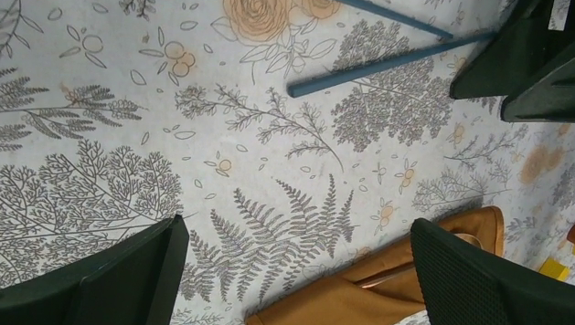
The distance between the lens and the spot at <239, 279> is 279 mm.
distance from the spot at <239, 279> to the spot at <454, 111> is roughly 219 mm
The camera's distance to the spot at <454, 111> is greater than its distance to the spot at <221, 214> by 72 mm.
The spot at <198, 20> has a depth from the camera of 201 mm.
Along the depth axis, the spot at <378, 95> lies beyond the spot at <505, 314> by 199 mm.
